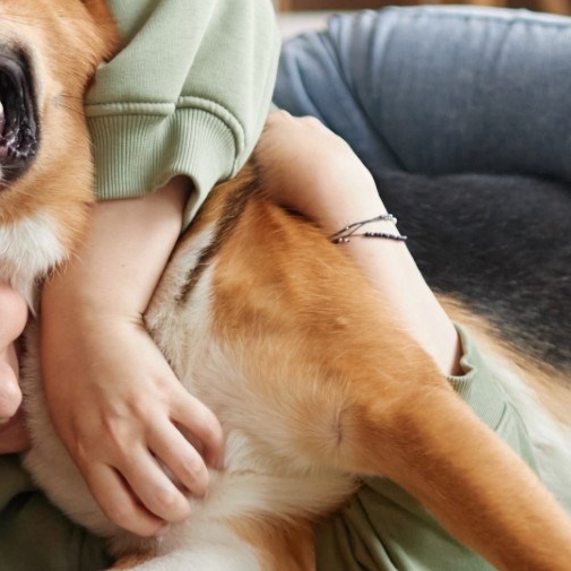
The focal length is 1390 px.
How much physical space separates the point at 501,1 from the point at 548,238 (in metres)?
4.31

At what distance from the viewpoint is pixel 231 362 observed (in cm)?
148

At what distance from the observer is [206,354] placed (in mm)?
1496

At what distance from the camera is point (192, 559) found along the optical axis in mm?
1499

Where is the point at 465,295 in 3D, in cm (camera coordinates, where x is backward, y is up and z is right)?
(-184, -1, 24)

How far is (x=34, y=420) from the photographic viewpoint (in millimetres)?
1580

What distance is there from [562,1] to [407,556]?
14.0 ft

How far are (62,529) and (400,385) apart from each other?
0.47m

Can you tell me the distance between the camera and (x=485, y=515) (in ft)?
4.15

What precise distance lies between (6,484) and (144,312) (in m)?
0.26

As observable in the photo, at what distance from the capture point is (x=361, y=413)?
54.6 inches

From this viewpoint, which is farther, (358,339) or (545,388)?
(545,388)

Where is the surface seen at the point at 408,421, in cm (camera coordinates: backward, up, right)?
(-135, -13, 12)

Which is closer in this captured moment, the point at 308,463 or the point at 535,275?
the point at 308,463

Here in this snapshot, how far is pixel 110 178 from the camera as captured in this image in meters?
1.58

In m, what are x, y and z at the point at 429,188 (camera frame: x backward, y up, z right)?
(-1.93, 0.13, 0.20)

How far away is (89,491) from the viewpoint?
1.55 m

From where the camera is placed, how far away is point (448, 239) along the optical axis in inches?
73.9

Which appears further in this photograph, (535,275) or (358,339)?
(535,275)

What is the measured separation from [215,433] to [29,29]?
1.67 ft

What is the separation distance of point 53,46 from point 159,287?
31cm
